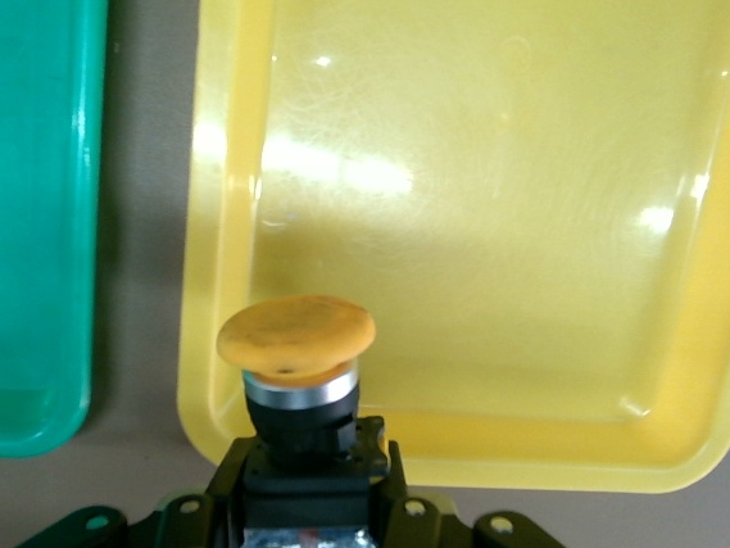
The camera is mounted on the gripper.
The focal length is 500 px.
[INFO] depth of the yellow button @ (298, 353): 118 mm
[INFO] the spot at pixel (299, 271) depth estimate: 229 mm
[INFO] the spot at pixel (406, 494) camera depth: 123 mm
[INFO] straight-line distance the yellow tray @ (475, 236) to the yellow button @ (298, 353): 143 mm
[INFO] camera range to the yellow tray @ (475, 236): 238 mm
[INFO] the spot at pixel (430, 87)–the spot at pixel (406, 494) distance: 172 mm
